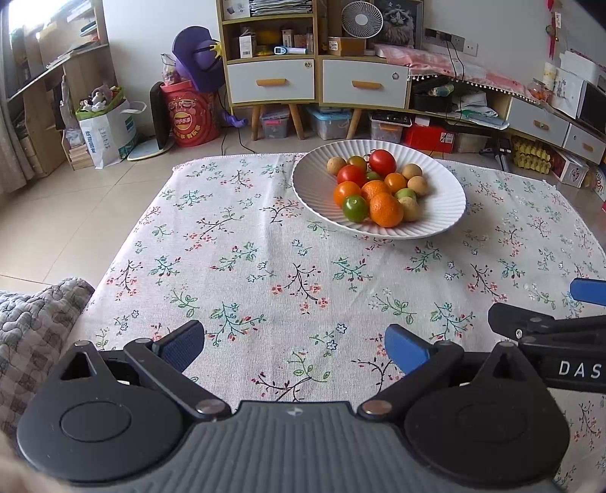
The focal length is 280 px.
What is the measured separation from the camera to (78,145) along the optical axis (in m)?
1.161

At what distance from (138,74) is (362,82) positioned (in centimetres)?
118.6

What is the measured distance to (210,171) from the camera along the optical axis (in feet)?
1.353

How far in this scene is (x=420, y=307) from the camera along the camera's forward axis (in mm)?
235

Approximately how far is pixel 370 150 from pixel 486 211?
0.190 meters

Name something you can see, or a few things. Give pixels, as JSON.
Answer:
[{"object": "window", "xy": [22, 16]}]

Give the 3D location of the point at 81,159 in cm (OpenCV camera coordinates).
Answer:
(-124.0, -58.2, 122.6)

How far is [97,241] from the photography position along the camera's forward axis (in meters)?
0.837

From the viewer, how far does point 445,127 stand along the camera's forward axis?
1037 mm

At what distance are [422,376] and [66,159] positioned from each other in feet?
7.334

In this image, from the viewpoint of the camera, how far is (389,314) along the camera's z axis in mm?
233

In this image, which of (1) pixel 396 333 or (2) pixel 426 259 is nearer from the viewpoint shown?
(1) pixel 396 333

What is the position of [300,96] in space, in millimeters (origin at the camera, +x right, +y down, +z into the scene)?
(27, -664, 1019)

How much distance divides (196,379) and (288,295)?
110mm

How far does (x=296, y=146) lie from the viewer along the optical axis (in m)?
1.152

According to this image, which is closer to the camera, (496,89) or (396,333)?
(396,333)

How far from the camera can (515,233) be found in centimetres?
29.9

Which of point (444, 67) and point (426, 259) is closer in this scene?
point (426, 259)
